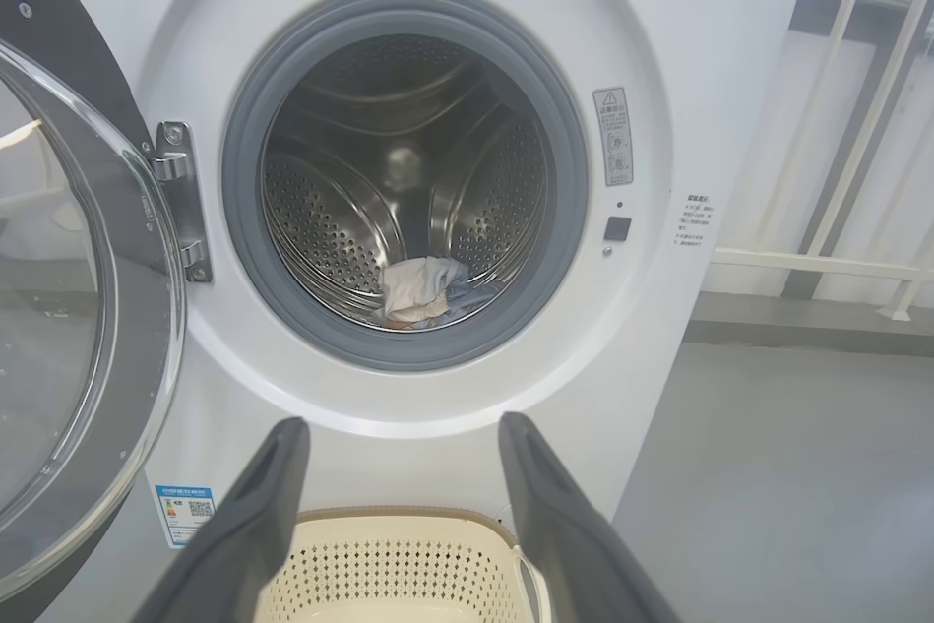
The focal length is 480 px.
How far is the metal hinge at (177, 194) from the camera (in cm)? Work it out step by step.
Real size ≈ 13.5 cm
Endpoints: (166, 123), (191, 281)
Apparent size = √((191 - 166)² + (281 - 123)²) = 160 px
Depth = focal length × real size / apparent size = 480 × 13.5 / 160 = 40.5 cm
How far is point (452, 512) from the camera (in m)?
0.539
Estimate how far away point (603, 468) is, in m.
0.568
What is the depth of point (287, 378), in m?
0.506
